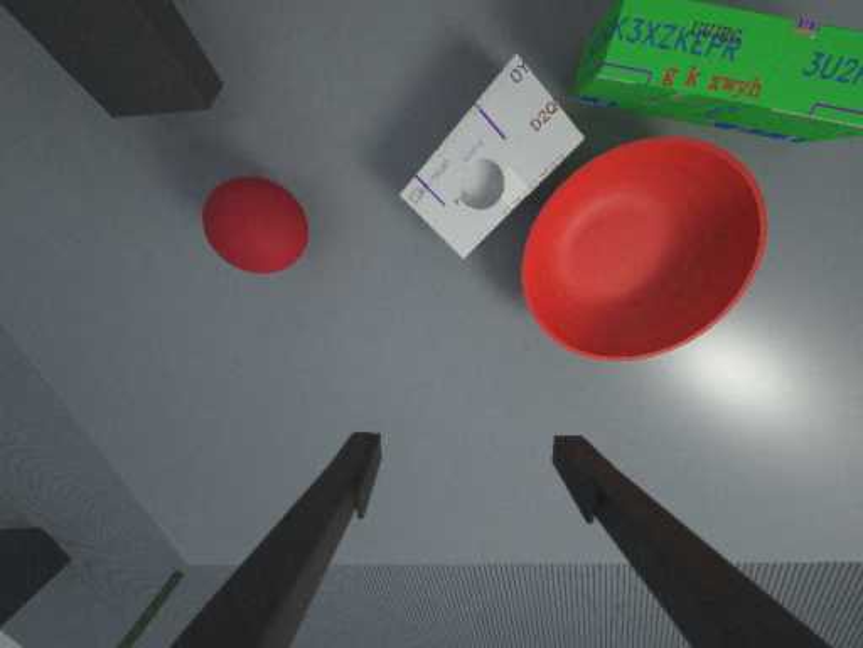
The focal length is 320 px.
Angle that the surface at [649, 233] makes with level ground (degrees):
0
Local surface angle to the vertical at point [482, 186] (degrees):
90
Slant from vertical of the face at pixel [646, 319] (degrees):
46
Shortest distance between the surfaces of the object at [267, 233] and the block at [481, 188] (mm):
61
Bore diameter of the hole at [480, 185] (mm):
26
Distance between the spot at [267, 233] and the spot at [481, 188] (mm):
121
